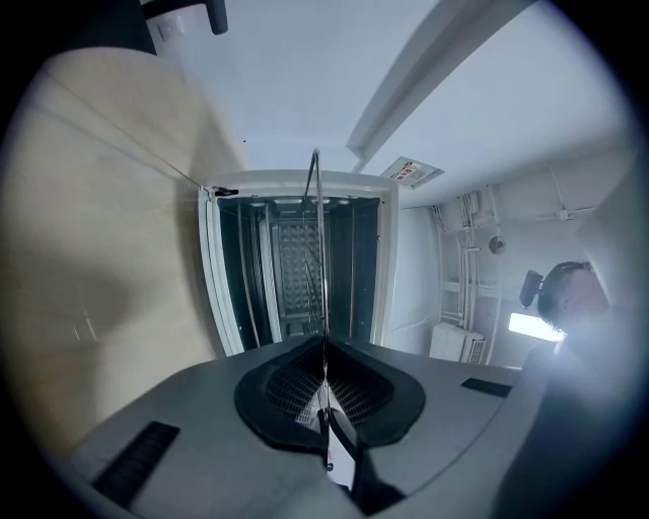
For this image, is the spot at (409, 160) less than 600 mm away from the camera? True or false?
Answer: false
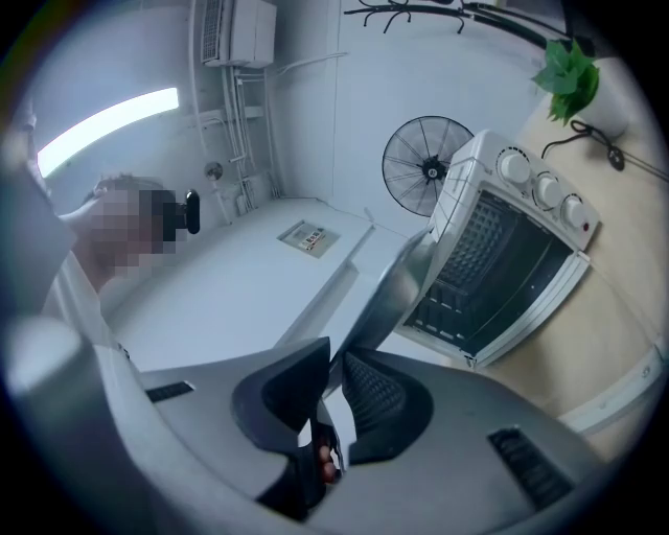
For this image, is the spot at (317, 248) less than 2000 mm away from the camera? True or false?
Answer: true
